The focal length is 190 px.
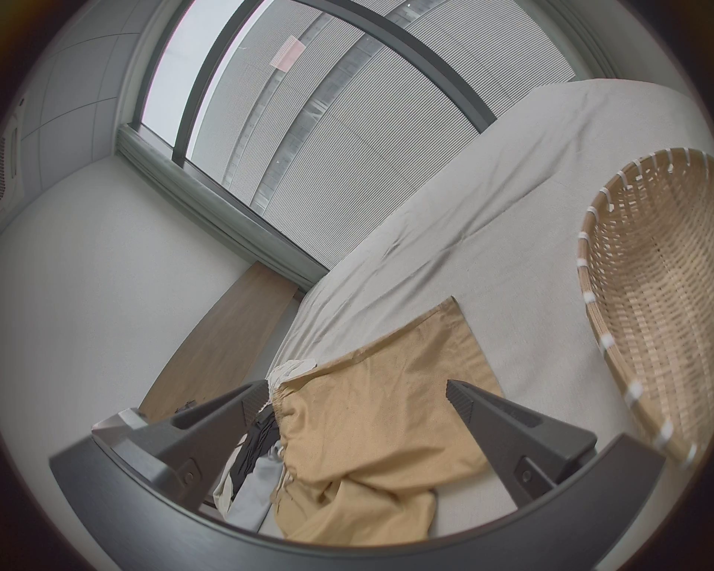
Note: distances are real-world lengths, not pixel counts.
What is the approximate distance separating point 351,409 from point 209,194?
1.53 metres

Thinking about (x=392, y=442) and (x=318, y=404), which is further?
(x=318, y=404)

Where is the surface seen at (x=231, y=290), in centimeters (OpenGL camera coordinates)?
(-81.8, -2.6, -113.5)

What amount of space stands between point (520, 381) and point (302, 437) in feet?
1.15

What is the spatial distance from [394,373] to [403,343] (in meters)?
0.05

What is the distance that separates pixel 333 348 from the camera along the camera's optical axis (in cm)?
53.1

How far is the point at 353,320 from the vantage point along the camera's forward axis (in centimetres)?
53.5

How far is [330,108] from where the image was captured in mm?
821

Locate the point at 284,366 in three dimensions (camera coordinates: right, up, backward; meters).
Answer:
(-0.252, -0.282, -0.626)

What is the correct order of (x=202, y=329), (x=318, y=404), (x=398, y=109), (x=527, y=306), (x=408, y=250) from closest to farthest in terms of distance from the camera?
(x=527, y=306), (x=318, y=404), (x=408, y=250), (x=398, y=109), (x=202, y=329)

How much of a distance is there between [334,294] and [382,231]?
1.245 feet

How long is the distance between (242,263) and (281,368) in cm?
107.2

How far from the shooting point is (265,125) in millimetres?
910

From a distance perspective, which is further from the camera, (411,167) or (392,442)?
(411,167)

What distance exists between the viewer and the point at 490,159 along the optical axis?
443 mm

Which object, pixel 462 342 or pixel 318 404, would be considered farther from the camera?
pixel 318 404

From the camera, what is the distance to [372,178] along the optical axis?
102.4cm

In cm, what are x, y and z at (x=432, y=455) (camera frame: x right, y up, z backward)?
(7.8, -17.4, -15.0)

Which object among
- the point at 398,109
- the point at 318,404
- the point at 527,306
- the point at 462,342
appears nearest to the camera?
the point at 527,306

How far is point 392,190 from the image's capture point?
41.00 inches

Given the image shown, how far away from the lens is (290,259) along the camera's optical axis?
52.14 inches

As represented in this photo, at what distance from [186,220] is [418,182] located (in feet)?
5.65

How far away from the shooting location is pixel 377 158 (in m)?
0.95
